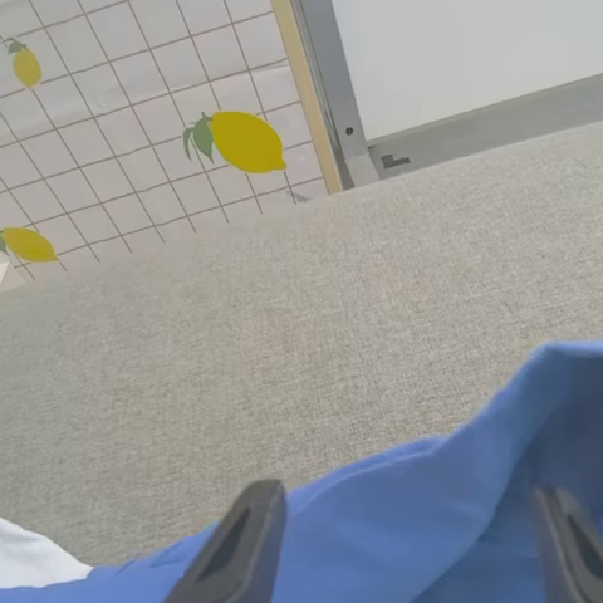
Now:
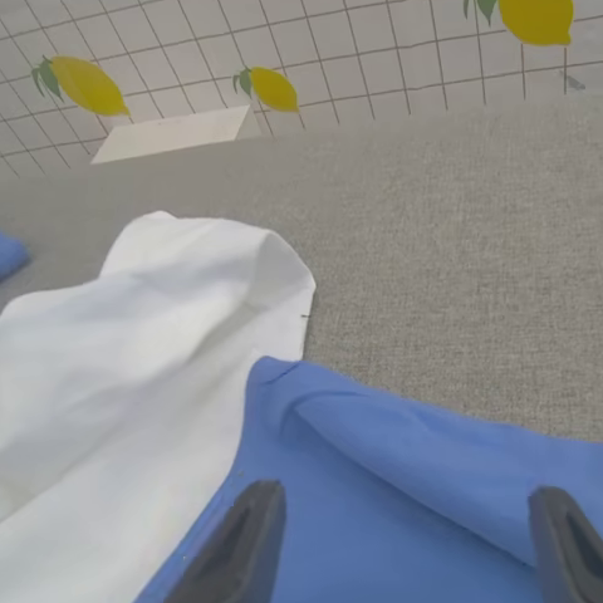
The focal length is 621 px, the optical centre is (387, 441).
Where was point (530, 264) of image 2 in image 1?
[154, 377]
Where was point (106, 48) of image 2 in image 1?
out of view
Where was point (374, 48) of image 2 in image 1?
[115, 195]
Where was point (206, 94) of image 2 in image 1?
out of view
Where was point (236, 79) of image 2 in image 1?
out of view
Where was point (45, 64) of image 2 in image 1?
out of view
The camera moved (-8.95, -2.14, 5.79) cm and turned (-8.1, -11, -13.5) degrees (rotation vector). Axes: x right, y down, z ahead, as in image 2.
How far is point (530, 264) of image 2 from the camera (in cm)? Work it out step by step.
Match in image 1: (154, 377)
Lens distortion: small
Corrected for the turn = (154, 377) rotated by (8.1, 11, 13.5) degrees = (307, 254)
Parallax in x = 307 − 530 = -223 px
Pixels from centre = 307 − 387 = -80 px
Depth = (focal length × move right − pixels from centre × move ahead) ÷ parallax = (621 × (-8.95) − (-80) × 5.79) ÷ (-223) = (-5557.95 − (-463.2)) ÷ (-223) = -5094.75 ÷ (-223) = 22.8 cm
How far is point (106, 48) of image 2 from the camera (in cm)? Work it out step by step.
Match in image 1: out of view, so can't triangulate
Depth by eye ≈ 77.9 cm
